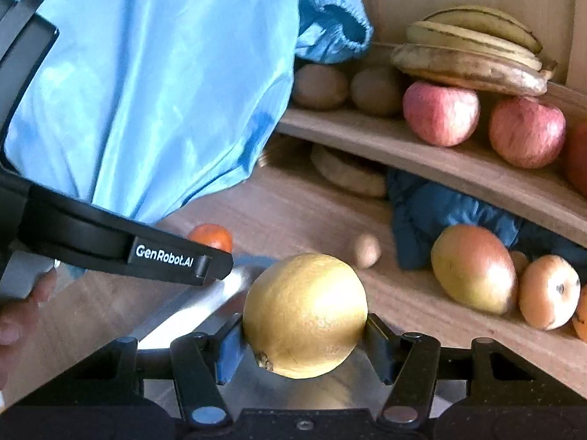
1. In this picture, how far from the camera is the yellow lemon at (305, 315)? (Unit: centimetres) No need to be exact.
11 centimetres
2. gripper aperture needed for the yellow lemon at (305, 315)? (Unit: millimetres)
46 millimetres
